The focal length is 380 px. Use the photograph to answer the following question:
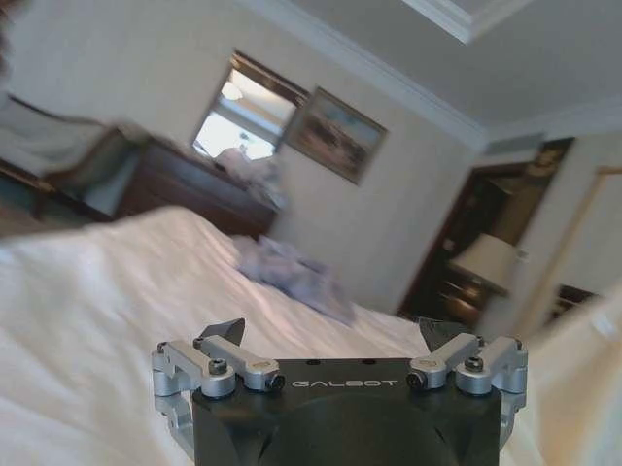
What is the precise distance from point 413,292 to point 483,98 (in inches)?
74.67

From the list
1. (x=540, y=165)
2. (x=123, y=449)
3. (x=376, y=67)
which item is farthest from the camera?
(x=376, y=67)

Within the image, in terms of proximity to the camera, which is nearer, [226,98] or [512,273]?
[512,273]

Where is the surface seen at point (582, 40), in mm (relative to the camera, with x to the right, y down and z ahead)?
(1576, -1156, 2226)

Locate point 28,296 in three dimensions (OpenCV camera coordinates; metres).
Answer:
(-0.307, 0.064, 0.407)

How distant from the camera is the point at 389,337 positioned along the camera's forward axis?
1.293 metres

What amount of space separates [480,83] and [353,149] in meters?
1.213

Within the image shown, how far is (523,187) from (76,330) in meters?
3.232

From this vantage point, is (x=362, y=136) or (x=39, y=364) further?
(x=362, y=136)

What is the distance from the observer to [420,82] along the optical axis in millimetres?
3592

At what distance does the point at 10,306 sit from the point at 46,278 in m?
0.103

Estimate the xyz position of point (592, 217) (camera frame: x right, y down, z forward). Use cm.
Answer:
(169.4, -11.8, 230.6)

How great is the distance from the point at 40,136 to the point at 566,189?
3742mm

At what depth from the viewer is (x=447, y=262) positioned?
12.180 ft

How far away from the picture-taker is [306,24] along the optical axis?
11.387 feet

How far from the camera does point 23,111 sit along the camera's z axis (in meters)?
3.069

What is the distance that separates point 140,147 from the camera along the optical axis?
2990 mm

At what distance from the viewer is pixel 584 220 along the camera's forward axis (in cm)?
234.5

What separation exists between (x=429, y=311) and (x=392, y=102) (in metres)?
2.048

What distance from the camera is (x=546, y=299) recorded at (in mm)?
2328

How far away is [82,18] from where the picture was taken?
314.6 cm

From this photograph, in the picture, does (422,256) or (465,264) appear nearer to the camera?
(465,264)

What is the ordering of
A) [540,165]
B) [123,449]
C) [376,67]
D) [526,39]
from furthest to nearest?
[376,67] > [540,165] > [526,39] > [123,449]
